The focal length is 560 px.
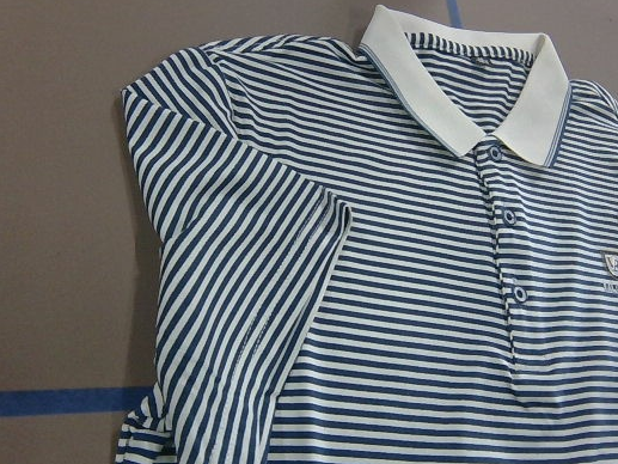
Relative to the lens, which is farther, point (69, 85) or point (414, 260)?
point (414, 260)

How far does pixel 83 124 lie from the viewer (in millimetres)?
288

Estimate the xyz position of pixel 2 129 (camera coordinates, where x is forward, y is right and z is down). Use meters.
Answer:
(0.273, -0.149, -0.050)

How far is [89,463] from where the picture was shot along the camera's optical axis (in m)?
0.232

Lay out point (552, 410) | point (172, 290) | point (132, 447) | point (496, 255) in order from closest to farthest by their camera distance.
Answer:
point (132, 447) < point (172, 290) < point (552, 410) < point (496, 255)

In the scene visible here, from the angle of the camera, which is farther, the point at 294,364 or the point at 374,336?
the point at 374,336

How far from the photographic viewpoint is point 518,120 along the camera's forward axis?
0.395 meters

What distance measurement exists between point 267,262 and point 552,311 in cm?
18.4

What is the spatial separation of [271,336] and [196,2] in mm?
213

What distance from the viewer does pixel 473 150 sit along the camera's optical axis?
37.2cm

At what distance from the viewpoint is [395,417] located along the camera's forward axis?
0.281m

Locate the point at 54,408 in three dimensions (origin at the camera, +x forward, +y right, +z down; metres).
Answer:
(0.235, -0.106, 0.073)

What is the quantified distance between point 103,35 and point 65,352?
17.6 cm

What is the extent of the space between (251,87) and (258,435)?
19.4cm

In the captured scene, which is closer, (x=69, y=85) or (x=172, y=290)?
(x=172, y=290)

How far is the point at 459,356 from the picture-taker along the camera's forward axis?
309mm

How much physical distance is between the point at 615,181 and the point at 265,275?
0.294 meters

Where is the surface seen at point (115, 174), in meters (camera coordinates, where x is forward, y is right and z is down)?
(0.285, -0.098, -0.030)

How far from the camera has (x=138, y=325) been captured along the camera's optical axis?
0.850 feet

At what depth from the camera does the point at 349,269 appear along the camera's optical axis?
0.305 m

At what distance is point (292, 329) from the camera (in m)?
0.277

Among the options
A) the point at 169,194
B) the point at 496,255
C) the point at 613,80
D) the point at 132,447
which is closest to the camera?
the point at 132,447

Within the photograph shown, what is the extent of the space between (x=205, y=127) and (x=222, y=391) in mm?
139
